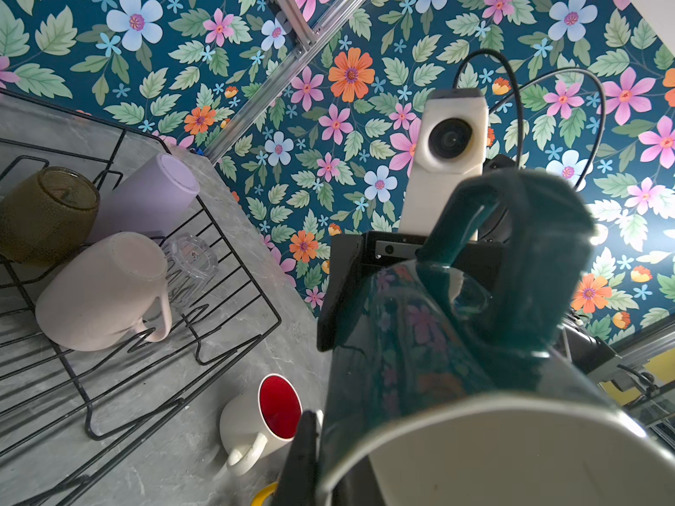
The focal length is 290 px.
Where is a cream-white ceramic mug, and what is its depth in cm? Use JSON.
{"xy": [92, 305], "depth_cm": 26.2}
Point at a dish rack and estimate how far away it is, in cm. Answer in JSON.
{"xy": [20, 393], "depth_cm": 25.5}
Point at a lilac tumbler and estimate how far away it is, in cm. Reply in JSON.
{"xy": [144, 207], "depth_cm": 34.7}
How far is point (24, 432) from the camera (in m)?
0.24
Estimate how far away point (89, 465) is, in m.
0.26
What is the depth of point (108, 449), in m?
0.27
